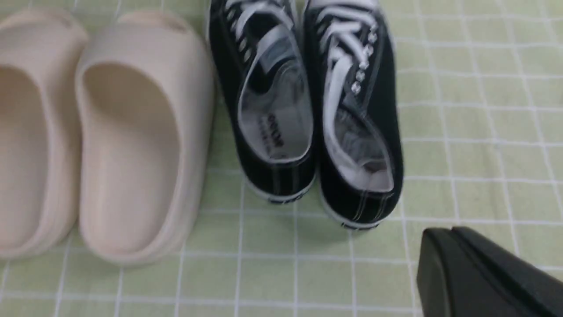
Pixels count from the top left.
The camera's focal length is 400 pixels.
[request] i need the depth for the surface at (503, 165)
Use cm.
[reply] 38.2 cm
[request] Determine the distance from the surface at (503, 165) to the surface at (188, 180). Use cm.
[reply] 29.5 cm
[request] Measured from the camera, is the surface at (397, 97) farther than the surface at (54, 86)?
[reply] Yes
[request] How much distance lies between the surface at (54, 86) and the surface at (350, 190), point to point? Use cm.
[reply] 26.5 cm
